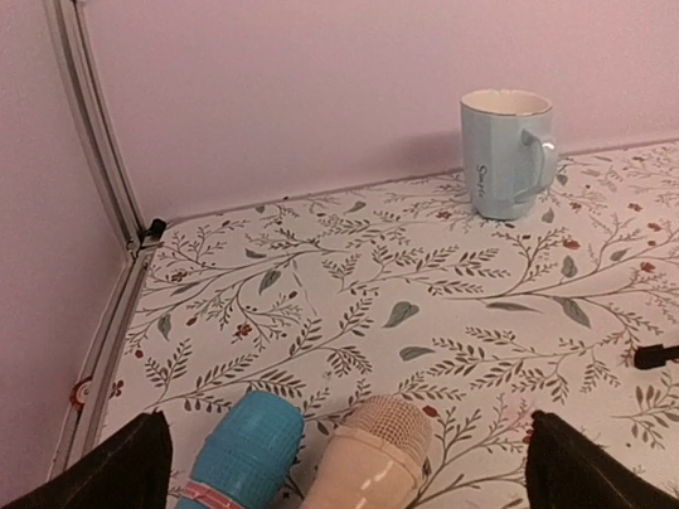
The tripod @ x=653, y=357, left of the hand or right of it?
I'd say right.

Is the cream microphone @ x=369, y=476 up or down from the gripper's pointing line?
Go down.

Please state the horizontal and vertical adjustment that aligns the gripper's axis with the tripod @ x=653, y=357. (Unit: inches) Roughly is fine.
It's 8 inches right and 3 inches down in the gripper's frame.

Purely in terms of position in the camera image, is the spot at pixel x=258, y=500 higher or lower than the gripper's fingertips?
In the camera image, the spot at pixel x=258, y=500 appears lower than the gripper's fingertips.

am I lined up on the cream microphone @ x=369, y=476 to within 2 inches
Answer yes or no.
No

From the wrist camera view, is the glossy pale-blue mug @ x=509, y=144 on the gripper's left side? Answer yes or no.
No

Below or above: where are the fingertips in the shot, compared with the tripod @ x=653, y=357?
The fingertips appear below the tripod @ x=653, y=357 in the shot.

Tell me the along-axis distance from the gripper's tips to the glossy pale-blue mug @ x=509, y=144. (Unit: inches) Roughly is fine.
11 inches more.

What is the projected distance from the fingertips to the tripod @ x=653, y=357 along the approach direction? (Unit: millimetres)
Something like 100 millimetres.

